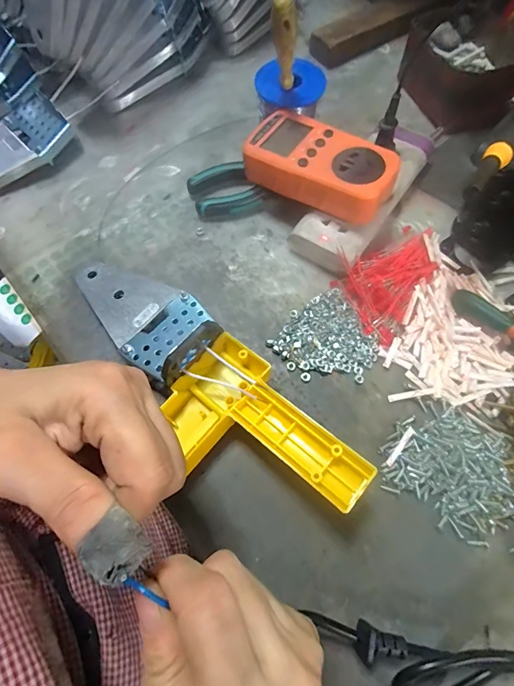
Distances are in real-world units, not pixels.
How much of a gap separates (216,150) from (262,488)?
335mm

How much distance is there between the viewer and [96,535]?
0.126 meters

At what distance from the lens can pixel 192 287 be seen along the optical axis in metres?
0.332

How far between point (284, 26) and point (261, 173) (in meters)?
0.102

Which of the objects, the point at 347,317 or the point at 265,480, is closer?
the point at 265,480

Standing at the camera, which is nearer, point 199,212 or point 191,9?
point 199,212

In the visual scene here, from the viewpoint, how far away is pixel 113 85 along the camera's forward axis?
396mm

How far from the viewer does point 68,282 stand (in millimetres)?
330

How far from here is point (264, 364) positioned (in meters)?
0.273

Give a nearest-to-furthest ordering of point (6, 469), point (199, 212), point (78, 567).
point (6, 469) → point (78, 567) → point (199, 212)

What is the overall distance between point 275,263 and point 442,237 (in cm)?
15.5

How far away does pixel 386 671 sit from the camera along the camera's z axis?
0.230 meters

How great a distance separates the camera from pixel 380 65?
44.9 cm

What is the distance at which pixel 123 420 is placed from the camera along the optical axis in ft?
0.456

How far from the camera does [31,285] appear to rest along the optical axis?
13.09 inches

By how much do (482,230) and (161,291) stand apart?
0.300 meters

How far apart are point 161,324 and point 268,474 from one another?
0.455ft

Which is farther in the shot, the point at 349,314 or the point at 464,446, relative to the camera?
the point at 349,314

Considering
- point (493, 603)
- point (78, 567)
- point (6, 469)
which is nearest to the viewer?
point (6, 469)

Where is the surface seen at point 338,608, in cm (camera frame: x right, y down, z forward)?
(5.2, 17.0, 24.1)

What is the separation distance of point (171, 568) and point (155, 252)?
10.78 inches

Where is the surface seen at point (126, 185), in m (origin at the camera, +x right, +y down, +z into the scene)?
(-0.132, -0.159, 0.377)

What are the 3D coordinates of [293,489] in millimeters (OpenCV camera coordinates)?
(26, 105, 269)
